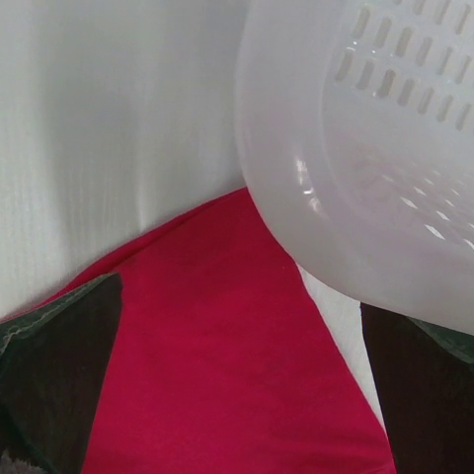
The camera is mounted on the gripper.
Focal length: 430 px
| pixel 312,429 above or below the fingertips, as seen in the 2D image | Below. |
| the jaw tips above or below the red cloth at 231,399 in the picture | Above. |
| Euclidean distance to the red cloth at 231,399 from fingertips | 91 mm. |
